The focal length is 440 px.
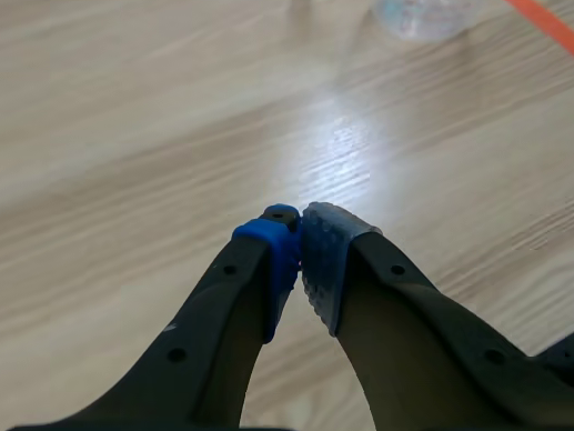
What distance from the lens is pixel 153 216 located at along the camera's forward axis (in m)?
0.24

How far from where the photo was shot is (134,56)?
301mm

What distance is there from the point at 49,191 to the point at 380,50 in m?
0.24

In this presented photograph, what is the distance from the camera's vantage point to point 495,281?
0.23 meters

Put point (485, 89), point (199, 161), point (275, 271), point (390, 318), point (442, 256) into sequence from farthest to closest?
point (485, 89), point (199, 161), point (442, 256), point (275, 271), point (390, 318)

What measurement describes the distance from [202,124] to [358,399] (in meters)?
0.18

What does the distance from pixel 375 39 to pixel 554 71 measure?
0.407 ft

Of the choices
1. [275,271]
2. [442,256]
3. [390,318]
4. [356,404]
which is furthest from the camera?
[442,256]

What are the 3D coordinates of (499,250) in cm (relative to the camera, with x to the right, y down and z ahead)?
(11.5, 1.9, 24.2)

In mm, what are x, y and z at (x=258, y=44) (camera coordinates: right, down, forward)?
(-21, -122, 309)

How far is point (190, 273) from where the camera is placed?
23.0 centimetres

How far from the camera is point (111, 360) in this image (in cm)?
20.8

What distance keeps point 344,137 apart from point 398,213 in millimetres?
60

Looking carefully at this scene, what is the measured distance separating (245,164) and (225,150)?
0.02 metres

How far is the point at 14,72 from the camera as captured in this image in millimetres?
290

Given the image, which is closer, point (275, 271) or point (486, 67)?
point (275, 271)

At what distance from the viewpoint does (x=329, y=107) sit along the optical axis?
0.934 ft

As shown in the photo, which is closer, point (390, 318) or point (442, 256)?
point (390, 318)

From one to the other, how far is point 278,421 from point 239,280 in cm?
13.6

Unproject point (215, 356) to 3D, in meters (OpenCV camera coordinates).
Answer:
(-0.011, 0.022, 0.069)

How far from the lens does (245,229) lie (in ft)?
0.36

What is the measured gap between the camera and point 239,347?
8.6 centimetres

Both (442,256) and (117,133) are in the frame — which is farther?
(117,133)
